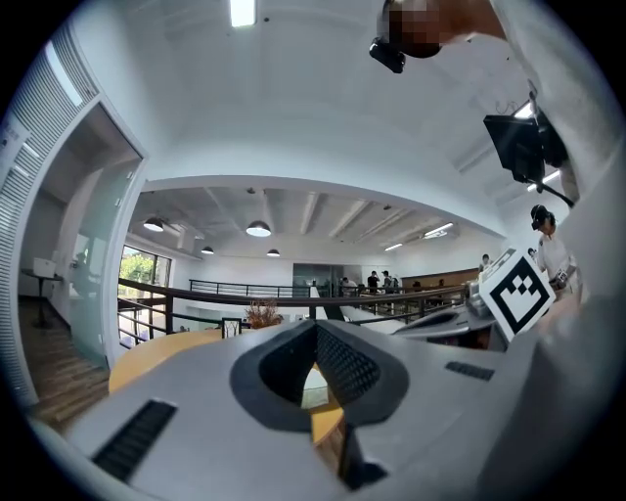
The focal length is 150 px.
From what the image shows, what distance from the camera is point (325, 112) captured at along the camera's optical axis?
156.3 centimetres

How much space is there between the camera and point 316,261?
558.9cm

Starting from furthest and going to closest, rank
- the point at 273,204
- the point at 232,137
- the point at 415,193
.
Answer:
the point at 273,204, the point at 415,193, the point at 232,137

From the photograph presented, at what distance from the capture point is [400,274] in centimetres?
546.2

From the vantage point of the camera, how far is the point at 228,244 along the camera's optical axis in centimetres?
528.7

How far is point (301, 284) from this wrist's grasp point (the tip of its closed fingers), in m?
5.444

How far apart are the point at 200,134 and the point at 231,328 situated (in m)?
2.016

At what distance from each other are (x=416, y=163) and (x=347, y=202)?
2313mm

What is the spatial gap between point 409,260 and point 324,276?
3436 mm

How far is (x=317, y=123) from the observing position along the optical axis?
1477 mm

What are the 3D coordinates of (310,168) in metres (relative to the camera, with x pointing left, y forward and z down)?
(0.009, 1.252, -0.728)

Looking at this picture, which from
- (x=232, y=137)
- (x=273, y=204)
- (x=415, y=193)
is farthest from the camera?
(x=273, y=204)

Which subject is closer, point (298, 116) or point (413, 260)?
point (298, 116)

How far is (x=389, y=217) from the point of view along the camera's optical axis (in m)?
4.249

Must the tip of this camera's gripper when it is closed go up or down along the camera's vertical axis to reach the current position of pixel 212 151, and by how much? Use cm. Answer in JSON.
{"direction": "up", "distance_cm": 103.6}

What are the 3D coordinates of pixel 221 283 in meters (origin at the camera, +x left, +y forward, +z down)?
(3.345, 4.947, 1.292)

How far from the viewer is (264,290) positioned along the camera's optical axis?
5208 mm

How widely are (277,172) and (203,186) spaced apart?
762 millimetres

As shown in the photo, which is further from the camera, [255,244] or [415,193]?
[255,244]

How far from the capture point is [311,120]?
1.478m

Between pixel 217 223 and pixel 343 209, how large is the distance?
4.251 metres

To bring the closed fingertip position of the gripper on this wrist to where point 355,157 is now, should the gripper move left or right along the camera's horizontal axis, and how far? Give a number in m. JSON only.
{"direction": "right", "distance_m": 0.464}

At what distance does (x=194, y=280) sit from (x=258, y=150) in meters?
5.761

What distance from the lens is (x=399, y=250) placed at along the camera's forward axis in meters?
5.686

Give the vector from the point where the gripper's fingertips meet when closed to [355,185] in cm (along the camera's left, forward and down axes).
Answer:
(-40.0, 117.1, -64.1)

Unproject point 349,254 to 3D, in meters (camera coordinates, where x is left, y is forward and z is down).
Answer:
(-1.529, 5.813, 0.251)

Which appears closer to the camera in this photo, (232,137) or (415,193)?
(232,137)
